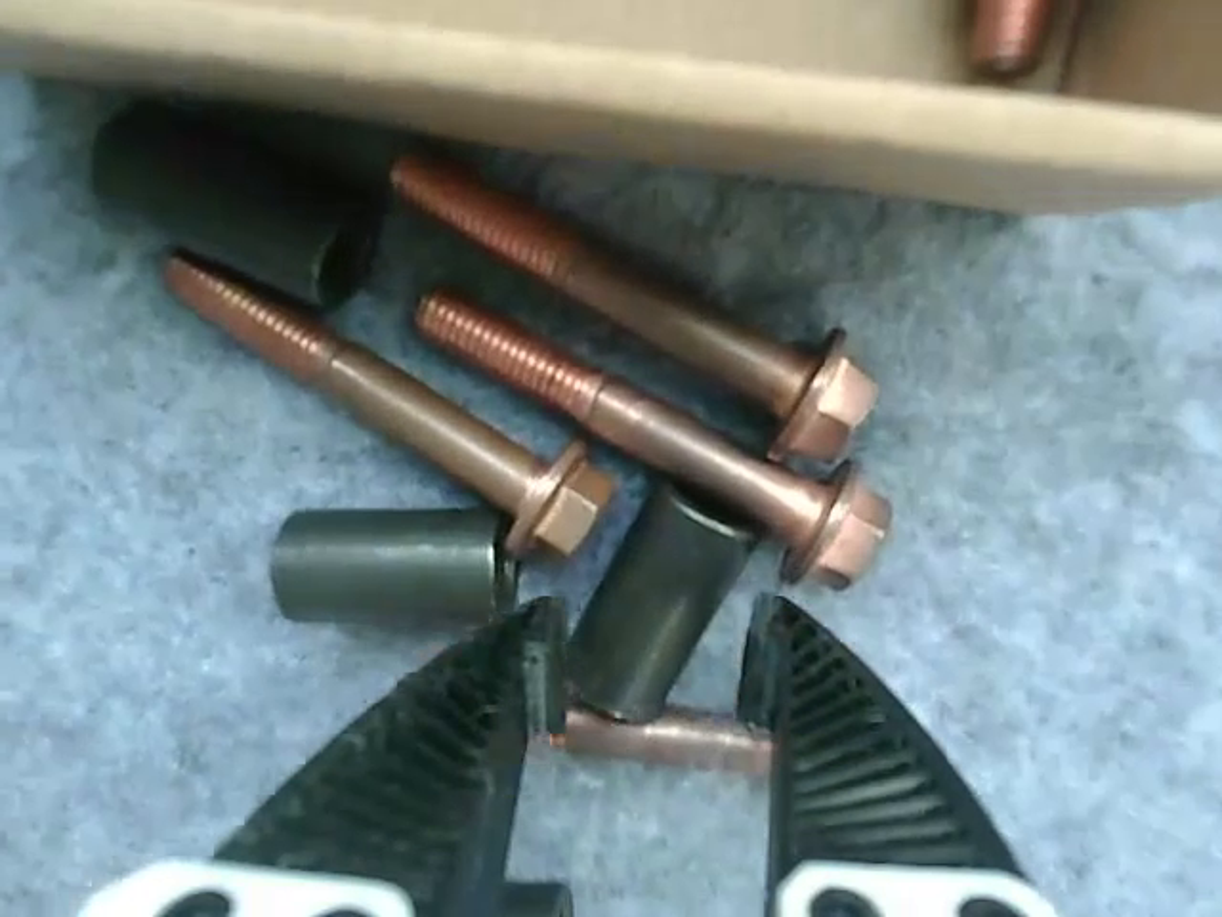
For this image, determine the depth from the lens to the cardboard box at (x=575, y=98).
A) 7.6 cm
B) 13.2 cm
A

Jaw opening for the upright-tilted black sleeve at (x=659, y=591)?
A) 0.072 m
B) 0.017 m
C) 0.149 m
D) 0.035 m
B

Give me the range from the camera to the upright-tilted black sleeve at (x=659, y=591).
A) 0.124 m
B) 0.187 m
A

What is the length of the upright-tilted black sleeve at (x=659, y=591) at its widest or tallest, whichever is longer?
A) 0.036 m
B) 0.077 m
A

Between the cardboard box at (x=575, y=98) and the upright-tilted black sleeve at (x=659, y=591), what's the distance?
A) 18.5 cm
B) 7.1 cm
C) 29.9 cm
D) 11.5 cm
B

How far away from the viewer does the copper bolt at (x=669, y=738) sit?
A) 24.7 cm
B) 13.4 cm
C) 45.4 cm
B

